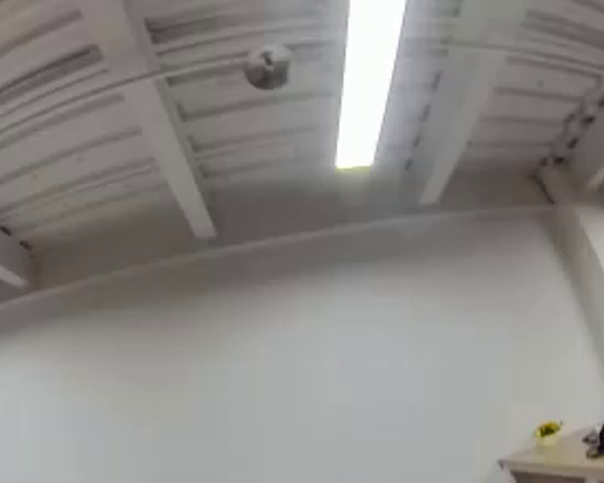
distance from camera to the surface at (344,470)?
Answer:
1.73 m
Which lies at the greater depth: the surface at (138,352) or the surface at (138,256)?
Answer:
The surface at (138,256)
Tell me whether the surface at (180,263) is closer to the camera than the surface at (110,427). Reply YES or NO.
Answer:
NO
